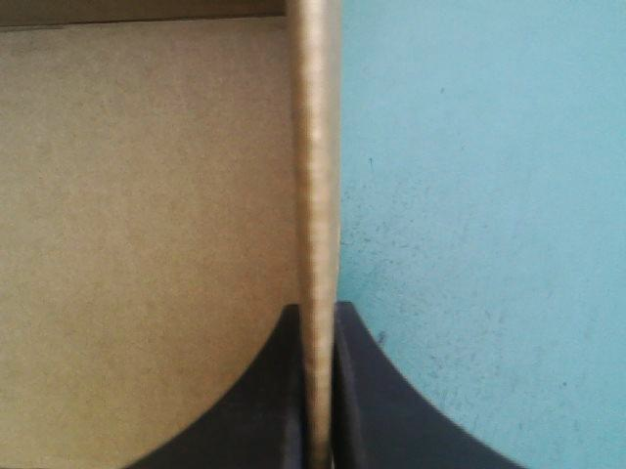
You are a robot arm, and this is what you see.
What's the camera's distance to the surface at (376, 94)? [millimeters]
432
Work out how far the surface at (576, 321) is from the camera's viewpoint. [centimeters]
36.4
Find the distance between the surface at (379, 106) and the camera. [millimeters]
428
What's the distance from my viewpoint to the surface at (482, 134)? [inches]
16.2
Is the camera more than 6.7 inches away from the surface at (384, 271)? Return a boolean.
true
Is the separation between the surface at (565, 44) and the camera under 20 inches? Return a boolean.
true
